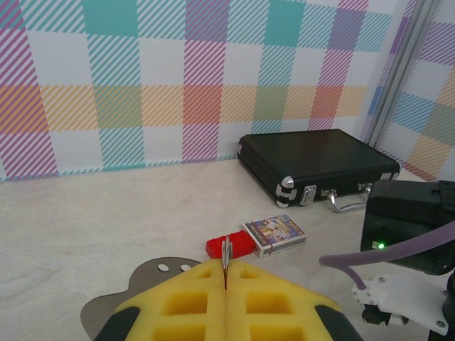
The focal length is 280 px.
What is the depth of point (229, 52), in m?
0.586
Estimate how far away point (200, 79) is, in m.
0.591
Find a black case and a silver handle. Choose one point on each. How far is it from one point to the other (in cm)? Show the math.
Black case: at (301, 167), depth ≈ 52.2 cm
Silver handle: at (332, 195), depth ≈ 52.2 cm
Gap in the image plane ≈ 7.9 cm
Depth gap = 52.2 − 52.2 = 0.0 cm
Straight-line distance = √(gap in the image plane² + depth gap²) = √(7.9² + 0.0²) = 7.9 cm
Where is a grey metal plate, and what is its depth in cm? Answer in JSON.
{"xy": [147, 276], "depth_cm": 36.2}
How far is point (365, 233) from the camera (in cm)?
23.1
